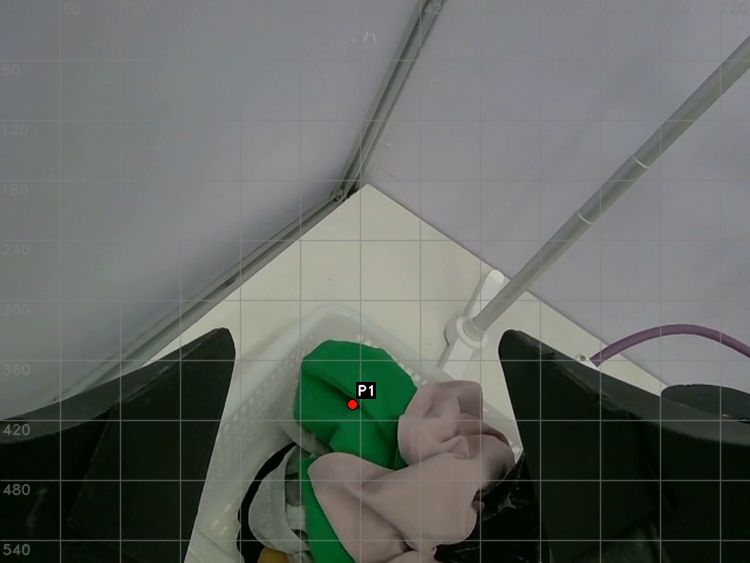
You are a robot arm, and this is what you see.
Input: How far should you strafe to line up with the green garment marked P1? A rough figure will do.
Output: 2cm to the left
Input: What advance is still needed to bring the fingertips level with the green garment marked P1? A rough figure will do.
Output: 9cm
